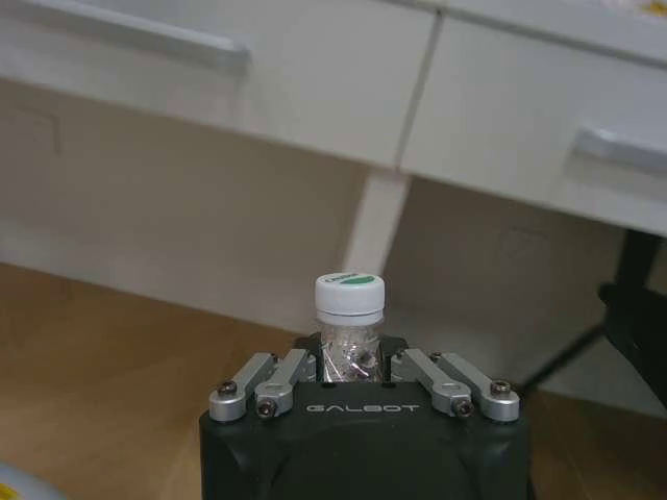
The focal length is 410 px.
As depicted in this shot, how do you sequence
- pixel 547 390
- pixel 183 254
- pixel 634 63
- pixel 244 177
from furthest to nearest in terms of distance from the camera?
pixel 547 390 > pixel 183 254 > pixel 244 177 > pixel 634 63

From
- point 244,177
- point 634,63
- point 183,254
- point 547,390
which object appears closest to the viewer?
point 634,63

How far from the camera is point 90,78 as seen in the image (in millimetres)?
338

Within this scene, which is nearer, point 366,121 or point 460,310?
point 366,121

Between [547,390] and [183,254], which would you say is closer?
[183,254]

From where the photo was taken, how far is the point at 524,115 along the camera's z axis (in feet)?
1.03

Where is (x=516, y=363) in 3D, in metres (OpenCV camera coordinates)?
(0.446, 0.260, 0.963)

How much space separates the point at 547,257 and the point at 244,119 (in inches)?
29.04

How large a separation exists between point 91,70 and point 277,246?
22.56 inches

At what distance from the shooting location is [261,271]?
914 millimetres

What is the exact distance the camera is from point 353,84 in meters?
0.32

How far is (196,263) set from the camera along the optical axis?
2.999 feet

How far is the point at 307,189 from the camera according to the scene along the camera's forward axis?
0.82 metres

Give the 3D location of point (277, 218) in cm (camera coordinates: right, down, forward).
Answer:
(-10.5, -7.3, 85.4)

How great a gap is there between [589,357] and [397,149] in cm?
89.5

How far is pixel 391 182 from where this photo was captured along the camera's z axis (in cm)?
37.1

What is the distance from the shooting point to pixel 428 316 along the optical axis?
927 millimetres

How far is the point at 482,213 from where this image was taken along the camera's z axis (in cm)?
81.4

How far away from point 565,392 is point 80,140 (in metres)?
1.24

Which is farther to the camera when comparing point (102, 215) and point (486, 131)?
point (102, 215)

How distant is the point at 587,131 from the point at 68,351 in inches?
35.33

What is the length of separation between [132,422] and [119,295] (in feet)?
1.15

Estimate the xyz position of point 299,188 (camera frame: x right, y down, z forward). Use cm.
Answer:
(-5.8, -13.2, 82.5)
